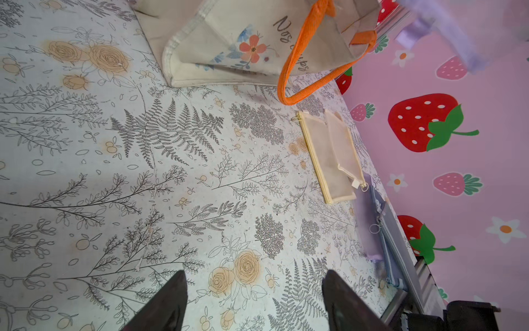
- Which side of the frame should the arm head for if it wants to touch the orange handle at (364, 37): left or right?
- right
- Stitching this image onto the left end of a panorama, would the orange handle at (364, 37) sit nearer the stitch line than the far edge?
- yes
